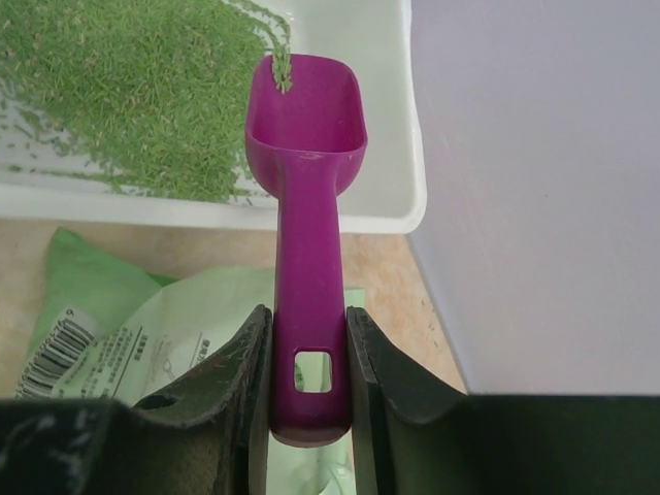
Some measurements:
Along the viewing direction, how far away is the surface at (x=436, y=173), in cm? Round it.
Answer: 59 cm.
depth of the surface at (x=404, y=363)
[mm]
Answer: 94 mm.
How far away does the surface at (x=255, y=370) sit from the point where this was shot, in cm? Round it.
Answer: 9 cm.
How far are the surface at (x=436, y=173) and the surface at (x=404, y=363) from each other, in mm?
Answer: 529 mm.
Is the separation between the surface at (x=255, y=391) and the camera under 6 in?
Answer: Yes.
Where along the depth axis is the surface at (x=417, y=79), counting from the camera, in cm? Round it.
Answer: 55 cm.
